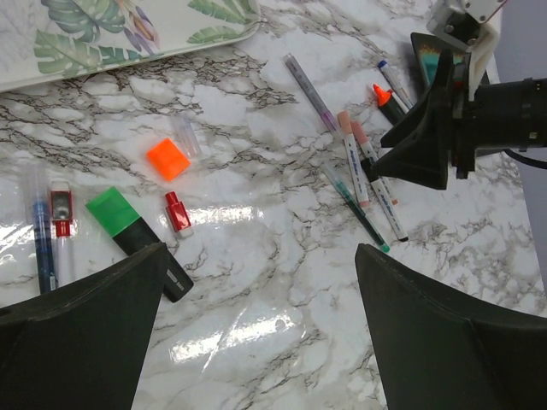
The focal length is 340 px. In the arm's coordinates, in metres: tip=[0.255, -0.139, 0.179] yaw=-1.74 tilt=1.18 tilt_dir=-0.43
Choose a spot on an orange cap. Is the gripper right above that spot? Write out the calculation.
Orange cap: at (167, 159)
Spot straight below the gripper: (166, 268)
Error right in the picture ≈ -0.010 m
Error up in the picture ≈ 0.092 m
Picture right, in the arm's axes = (cos(yaw), sin(yaw)) = (cos(-1.74), sin(-1.74)) = (-0.168, -0.986)
Picture up, in the arm's axes = (-sin(yaw), cos(yaw)) = (0.986, -0.168)
Move = error right × picture right + error up × picture up = -0.010 × (-0.168, -0.986) + 0.092 × (0.986, -0.168) = (0.092, -0.006) m
New position = tip + move = (0.255, -0.139) + (0.092, -0.006) = (0.347, -0.145) m
Distance to move = √(0.092² + (-0.006)²) = 0.092 m
Lined up (within 0.02 m)? 0.092 ≥ 0.02, so no
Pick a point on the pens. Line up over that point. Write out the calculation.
Pens: at (362, 184)
Spot straight below the gripper: (166, 268)
Error right in the picture ≈ 0.228 m
Error up in the picture ≈ 0.110 m
Picture right, in the arm's axes = (cos(yaw), sin(yaw)) = (cos(-1.74), sin(-1.74)) = (-0.168, -0.986)
Picture up, in the arm's axes = (-sin(yaw), cos(yaw)) = (0.986, -0.168)
Move = error right × picture right + error up × picture up = 0.228 × (-0.168, -0.986) + 0.110 × (0.986, -0.168) = (0.070, -0.243) m
New position = tip + move = (0.255, -0.139) + (0.070, -0.243) = (0.325, -0.382) m
Distance to move = √(0.070² + (-0.243)²) = 0.253 m
Lined up to begin with (within 0.02 m)? 0.253 ≥ 0.02, so no
